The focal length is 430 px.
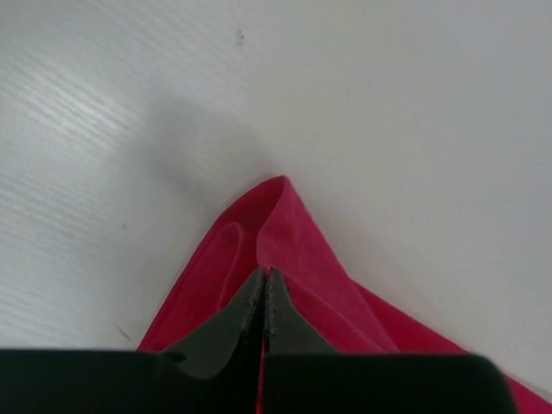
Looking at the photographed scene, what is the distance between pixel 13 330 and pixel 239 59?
18.1cm

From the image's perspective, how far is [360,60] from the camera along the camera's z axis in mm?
248

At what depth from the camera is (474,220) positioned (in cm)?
28.2

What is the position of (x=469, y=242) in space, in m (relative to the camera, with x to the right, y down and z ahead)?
(0.130, 0.024, 0.283)

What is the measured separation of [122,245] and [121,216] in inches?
0.58

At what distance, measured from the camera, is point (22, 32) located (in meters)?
0.201

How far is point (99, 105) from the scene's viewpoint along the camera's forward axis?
213 mm

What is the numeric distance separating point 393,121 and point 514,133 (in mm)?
92

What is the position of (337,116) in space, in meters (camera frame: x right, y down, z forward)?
(0.035, -0.052, 0.247)

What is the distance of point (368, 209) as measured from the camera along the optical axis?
259 millimetres

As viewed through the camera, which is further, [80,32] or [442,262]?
[442,262]

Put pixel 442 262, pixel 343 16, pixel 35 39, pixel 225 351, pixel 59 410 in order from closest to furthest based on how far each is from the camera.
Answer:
1. pixel 59 410
2. pixel 225 351
3. pixel 35 39
4. pixel 343 16
5. pixel 442 262

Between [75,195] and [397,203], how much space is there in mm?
182

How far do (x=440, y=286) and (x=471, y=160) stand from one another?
85 millimetres

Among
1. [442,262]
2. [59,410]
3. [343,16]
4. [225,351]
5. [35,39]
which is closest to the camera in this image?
[59,410]

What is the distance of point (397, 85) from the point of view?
0.256m

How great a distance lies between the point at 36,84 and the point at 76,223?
0.224ft

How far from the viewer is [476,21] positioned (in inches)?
10.47

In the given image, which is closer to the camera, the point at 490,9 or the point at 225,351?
the point at 225,351

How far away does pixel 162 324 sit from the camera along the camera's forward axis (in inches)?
8.94

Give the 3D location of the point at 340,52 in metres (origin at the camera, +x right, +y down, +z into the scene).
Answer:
(0.037, -0.087, 0.244)

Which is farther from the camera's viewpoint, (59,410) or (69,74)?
(69,74)

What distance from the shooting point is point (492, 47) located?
0.890 ft
